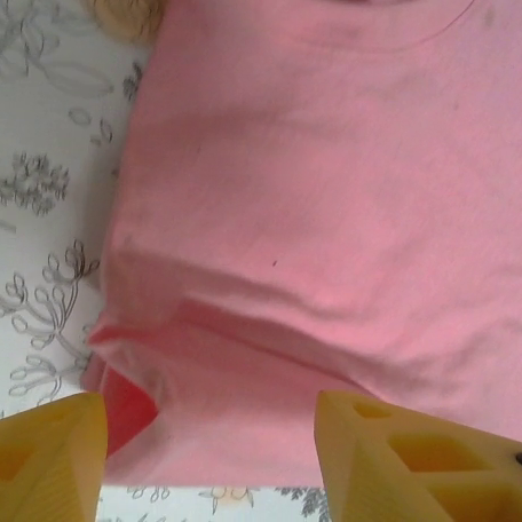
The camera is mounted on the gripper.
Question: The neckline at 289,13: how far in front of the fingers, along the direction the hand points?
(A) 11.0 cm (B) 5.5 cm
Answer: A

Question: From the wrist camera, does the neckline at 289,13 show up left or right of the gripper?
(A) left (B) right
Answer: B

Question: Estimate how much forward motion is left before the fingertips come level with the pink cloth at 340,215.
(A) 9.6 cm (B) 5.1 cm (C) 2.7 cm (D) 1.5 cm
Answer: A

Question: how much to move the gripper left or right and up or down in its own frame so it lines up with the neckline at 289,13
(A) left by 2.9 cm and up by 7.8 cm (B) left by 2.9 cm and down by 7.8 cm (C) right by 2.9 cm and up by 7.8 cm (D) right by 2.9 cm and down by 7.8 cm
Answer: C

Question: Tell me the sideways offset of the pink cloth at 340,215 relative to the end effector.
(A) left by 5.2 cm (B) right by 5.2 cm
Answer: B

